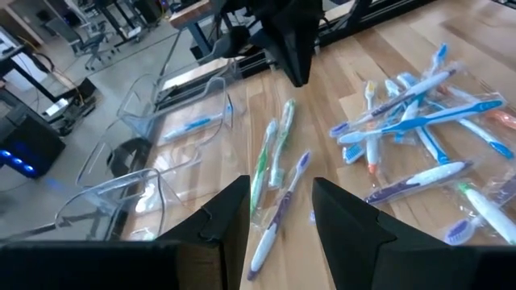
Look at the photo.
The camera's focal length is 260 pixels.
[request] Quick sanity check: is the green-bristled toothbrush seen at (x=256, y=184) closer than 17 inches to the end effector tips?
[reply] Yes
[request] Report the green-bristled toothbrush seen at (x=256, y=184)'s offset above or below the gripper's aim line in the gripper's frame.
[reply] 4.9 inches down
